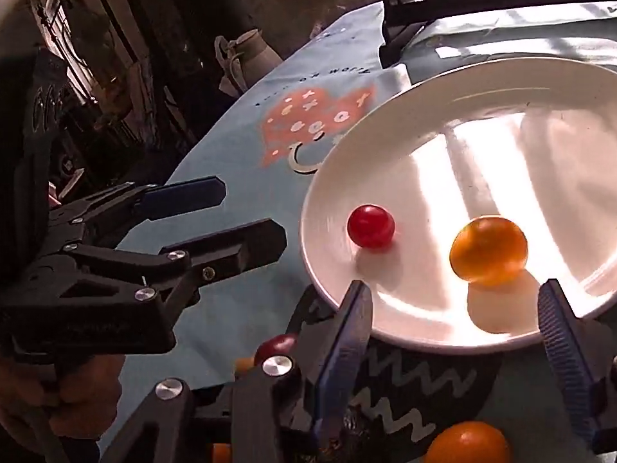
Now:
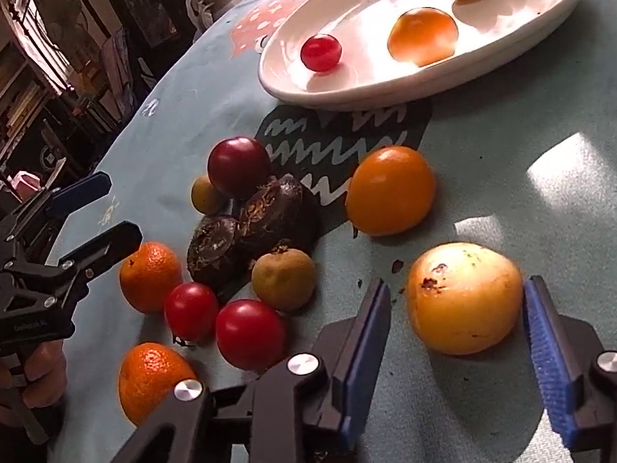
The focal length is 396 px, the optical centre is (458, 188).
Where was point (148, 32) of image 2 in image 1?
[175, 61]
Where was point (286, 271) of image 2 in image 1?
out of view
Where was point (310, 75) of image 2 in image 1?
[358, 249]
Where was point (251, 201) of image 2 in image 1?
hidden
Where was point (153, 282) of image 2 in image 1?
out of view
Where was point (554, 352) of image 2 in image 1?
on the gripper
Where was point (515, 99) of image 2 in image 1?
hidden
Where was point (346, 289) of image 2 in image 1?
out of view
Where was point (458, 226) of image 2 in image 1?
out of view
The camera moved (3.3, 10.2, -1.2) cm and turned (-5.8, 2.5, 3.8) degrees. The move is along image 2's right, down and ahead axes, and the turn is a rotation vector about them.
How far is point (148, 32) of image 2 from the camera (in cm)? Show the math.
Match in image 1: (175, 61)
Lens distortion: too large to triangulate
Depth ≈ 131.1 cm
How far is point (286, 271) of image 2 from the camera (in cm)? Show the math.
Match in image 1: out of view, so can't triangulate
Depth ≈ 14.9 cm
